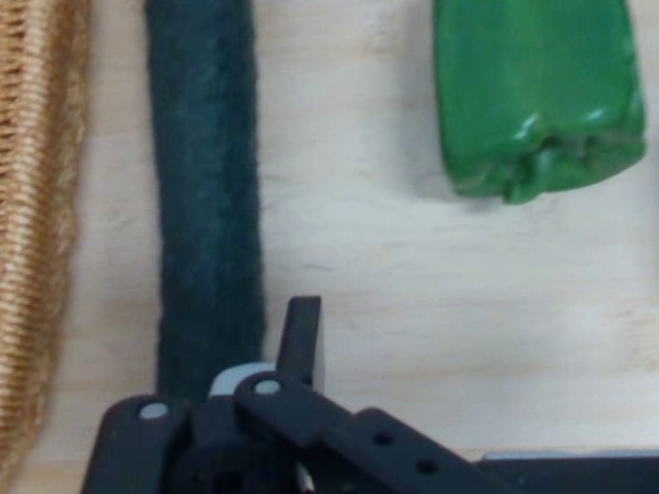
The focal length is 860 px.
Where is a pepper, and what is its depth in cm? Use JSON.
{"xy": [538, 91], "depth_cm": 25.2}
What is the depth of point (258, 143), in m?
0.322
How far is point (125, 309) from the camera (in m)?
0.316
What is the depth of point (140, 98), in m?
0.333
